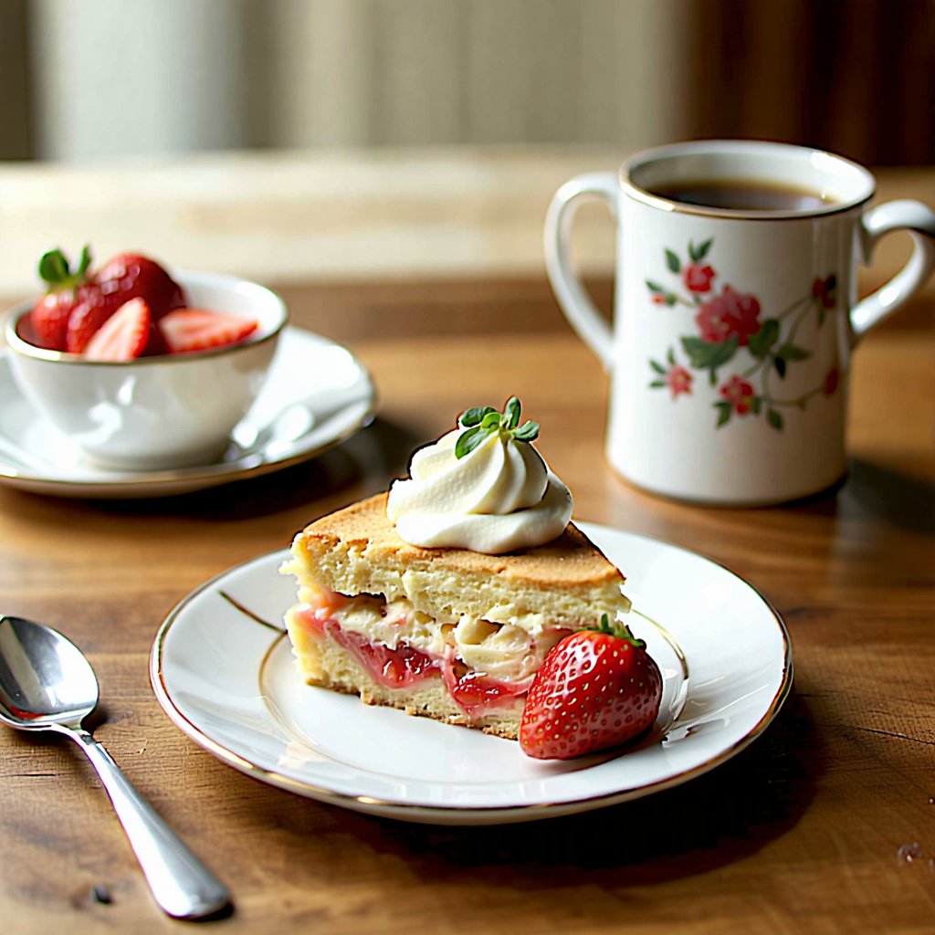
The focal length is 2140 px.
Question: distance camera the strawberry slice located at [203, 329]
(in meters)
Answer: approximately 0.807 m

Question: Give me the depth of the mint leaf garnish located at [492, 425]. (in meters)
Answer: approximately 0.662 m

Question: Length of the straight line joining the slice of cake located at [446, 592] and the whole strawberry located at [590, 694], in meters?
Answer: approximately 0.068 m

